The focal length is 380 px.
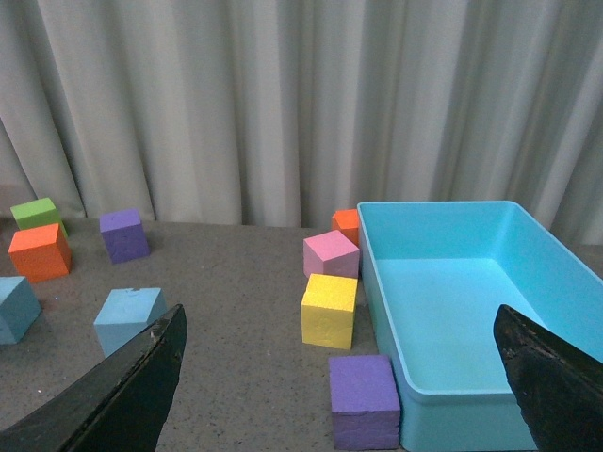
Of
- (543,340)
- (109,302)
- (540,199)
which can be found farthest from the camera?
(540,199)

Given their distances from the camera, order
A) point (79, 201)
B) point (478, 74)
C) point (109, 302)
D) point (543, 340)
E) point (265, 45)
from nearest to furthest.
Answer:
point (543, 340)
point (109, 302)
point (265, 45)
point (478, 74)
point (79, 201)

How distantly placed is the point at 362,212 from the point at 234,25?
342mm

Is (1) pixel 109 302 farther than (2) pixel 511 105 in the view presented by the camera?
No

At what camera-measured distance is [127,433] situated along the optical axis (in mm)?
73

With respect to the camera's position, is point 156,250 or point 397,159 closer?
point 156,250

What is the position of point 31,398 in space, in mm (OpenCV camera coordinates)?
(-286, 178, 393)

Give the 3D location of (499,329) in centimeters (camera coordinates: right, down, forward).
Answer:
(5.2, 2.6, 9.8)

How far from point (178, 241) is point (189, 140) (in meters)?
0.175

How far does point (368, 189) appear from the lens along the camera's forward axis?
0.711m

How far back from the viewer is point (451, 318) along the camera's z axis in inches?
19.22

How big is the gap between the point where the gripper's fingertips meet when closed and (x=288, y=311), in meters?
0.415

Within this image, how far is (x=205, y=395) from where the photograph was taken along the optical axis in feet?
1.297

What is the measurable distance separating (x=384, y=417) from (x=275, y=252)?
0.353 metres

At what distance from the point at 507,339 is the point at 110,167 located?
0.694 meters

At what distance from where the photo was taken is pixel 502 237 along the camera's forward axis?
58.3 cm

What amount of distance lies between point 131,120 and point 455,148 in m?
0.561

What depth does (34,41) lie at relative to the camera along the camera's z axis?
0.589 metres

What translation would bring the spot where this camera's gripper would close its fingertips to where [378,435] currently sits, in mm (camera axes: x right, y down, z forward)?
(61, 161, 234)

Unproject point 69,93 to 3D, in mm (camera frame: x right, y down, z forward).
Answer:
(-364, -215, 581)

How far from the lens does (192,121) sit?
60.4 centimetres

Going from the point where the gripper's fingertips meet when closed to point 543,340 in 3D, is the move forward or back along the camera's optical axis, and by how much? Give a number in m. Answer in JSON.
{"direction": "back", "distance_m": 0.018}

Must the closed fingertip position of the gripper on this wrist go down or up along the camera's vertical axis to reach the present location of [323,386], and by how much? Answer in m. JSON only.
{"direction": "down", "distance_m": 0.147}

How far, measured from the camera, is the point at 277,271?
585 mm

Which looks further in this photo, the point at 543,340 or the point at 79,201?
the point at 79,201

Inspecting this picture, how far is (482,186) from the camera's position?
2.151 feet

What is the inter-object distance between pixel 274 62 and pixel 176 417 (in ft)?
1.569
